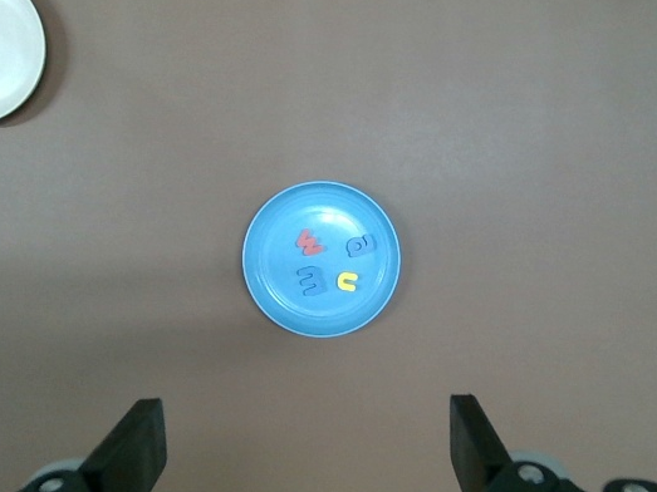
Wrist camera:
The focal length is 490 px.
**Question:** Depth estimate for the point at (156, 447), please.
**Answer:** About 14.6 cm.

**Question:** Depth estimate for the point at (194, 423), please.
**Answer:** About 66.2 cm.

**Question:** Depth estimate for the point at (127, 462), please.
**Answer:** About 12.6 cm.

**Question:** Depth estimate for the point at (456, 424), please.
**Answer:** About 14.2 cm.

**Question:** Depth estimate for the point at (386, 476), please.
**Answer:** About 66.0 cm.

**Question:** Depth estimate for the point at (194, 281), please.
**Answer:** About 64.2 cm.

